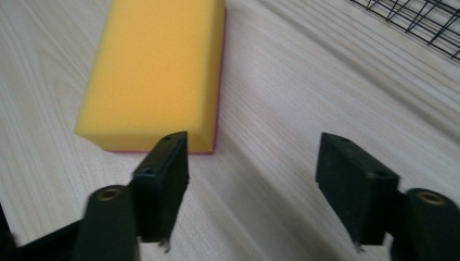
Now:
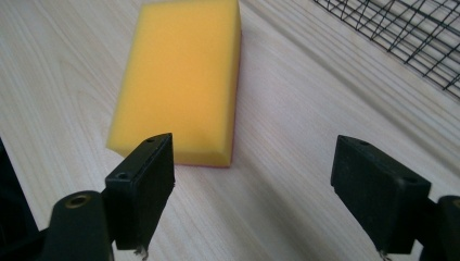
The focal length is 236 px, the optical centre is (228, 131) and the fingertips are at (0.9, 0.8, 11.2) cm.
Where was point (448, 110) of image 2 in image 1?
[457, 81]
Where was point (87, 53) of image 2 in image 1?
[66, 42]
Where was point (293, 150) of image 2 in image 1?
[283, 132]
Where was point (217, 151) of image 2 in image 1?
[198, 137]
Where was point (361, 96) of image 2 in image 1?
[358, 70]
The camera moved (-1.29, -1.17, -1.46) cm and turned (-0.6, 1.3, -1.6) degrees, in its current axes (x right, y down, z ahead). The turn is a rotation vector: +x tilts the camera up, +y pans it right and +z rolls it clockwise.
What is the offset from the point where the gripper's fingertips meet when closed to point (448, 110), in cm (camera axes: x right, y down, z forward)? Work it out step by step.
Match in image 1: (457, 81)
Lens distortion: small
Corrected for the turn = (457, 81) rotated by (0.6, -1.3, 1.6) degrees = (449, 86)
Disparity in y = 86 − 110 = -24 px
Pixels from centre = 86 − 131 = -45 px
Depth = (focal length × move down − pixels from centre × move ahead) ÷ disparity = (236 × (-1.17) − (-45) × (-1.46)) ÷ (-24) = (-276.12 − 65.7) ÷ (-24) = -341.82 ÷ (-24) = 14.2 cm
Right of the camera = (x − centre x) × depth ÷ focal length = (448 − 228) × 14.2 ÷ 236 = 13.2 cm
Down from the camera = (y − centre y) × depth ÷ focal length = (110 − 131) × 14.2 ÷ 236 = -1.3 cm
From the fingertips = (right, down, depth) − fingertips = (13.2, -1.3, 14.2) − (0.9, 0.8, 11.2) = (12.3, -2.1, 3.0) cm
Would closing now pinch that exact spot? no
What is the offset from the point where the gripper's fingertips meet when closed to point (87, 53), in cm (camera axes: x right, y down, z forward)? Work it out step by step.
Match in image 1: (66, 42)
Lens distortion: small
Corrected for the turn = (66, 42) rotated by (0.6, -1.3, 1.6) degrees = (60, 33)
Disparity in x = 60 − 87 = -27 px
Pixels from centre = 60 − 228 = -168 px
Depth = (focal length × move right − pixels from centre × move ahead) ÷ disparity = (236 × (-1.29) − (-168) × (-1.46)) ÷ (-27) = (-304.44 − 245.28) ÷ (-27) = -549.72 ÷ (-27) = 20.4 cm
Right of the camera ≈ -12.4 cm
Down from the camera ≈ -6.7 cm
From the fingertips = (right, down, depth) − fingertips = (-12.4, -6.7, 20.4) − (0.9, 0.8, 11.2) = (-13.3, -7.5, 9.2) cm
Would closing now pinch that exact spot? no
